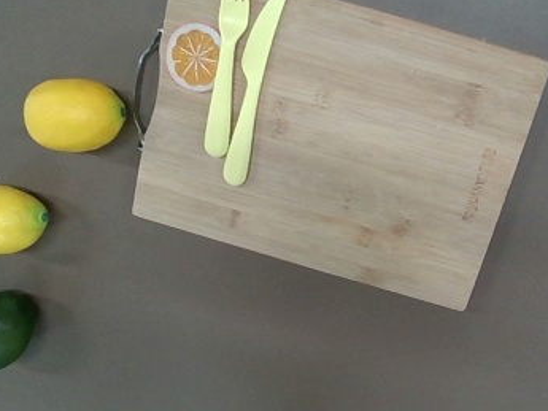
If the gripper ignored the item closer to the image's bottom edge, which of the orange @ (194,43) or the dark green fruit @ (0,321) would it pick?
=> the orange
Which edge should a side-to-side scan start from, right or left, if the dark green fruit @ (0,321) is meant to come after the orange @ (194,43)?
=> right
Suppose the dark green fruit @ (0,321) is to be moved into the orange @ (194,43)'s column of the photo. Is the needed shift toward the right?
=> yes
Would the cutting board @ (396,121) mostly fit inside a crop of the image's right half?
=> yes
